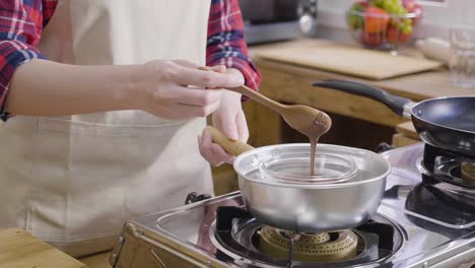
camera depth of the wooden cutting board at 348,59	293.9 cm
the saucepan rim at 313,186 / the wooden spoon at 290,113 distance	16.5 cm
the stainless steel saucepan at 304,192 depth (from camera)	143.7 cm
